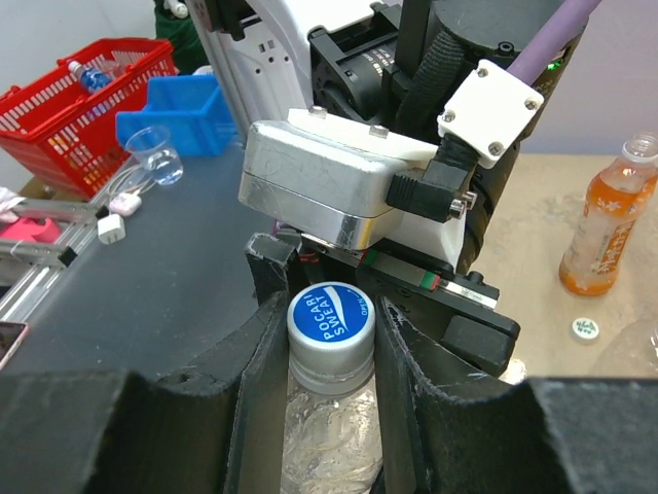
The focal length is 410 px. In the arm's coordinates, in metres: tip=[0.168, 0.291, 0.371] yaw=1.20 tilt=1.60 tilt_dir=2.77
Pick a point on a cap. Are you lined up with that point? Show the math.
Cap: at (330, 314)
Spot straight below the gripper: (333, 301)
Gap right in the image ≈ 0.002 m
Gap up in the image ≈ -0.015 m
Image right, in the arm's axes = (cos(yaw), sin(yaw)) = (cos(1.20), sin(1.20)) = (0.362, 0.932)
Image up, in the arm's axes = (-sin(yaw), cos(yaw)) = (-0.932, 0.362)
Move = gap right × image right + gap up × image up = 0.002 × (0.362, 0.932) + (-0.015) × (-0.932, 0.362) = (0.015, -0.004) m
Target = tip + move = (0.168, 0.291) + (0.015, -0.004) = (0.183, 0.287) m
Length of the move = √(0.015² + (-0.004)²) = 0.016 m
Lined up (within 0.02 m)? 0.016 < 0.02, so yes
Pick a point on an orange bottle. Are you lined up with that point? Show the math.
Orange bottle: at (620, 192)
Spot straight below the gripper: (333, 301)
Gap right in the image ≈ 0.254 m
Gap up in the image ≈ 0.222 m
Image right, in the arm's axes = (cos(yaw), sin(yaw)) = (cos(1.20), sin(1.20)) = (0.362, 0.932)
Image up, in the arm's axes = (-sin(yaw), cos(yaw)) = (-0.932, 0.362)
Move = gap right × image right + gap up × image up = 0.254 × (0.362, 0.932) + 0.222 × (-0.932, 0.362) = (-0.115, 0.317) m
Target = tip + move = (0.168, 0.291) + (-0.115, 0.317) = (0.053, 0.608) m
Length of the move = √((-0.115)² + 0.317²) = 0.337 m
Lined up (within 0.02 m)? 0.337 ≥ 0.02, so no
